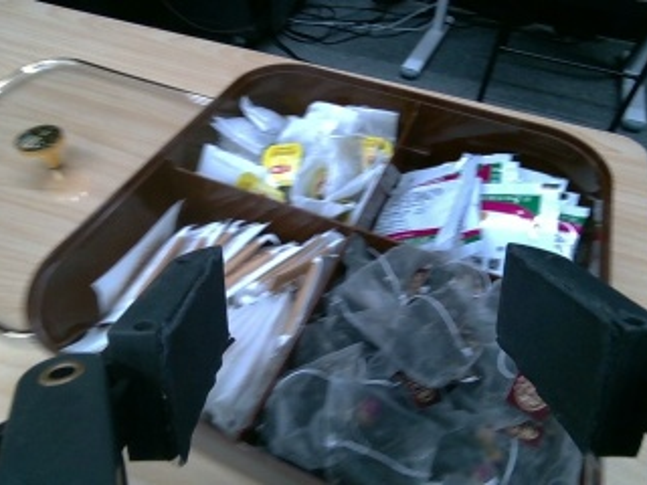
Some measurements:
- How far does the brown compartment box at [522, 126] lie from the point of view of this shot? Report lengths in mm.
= 296
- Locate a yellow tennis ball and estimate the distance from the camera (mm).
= No yellow tennis ball in this image
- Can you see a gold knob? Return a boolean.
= True
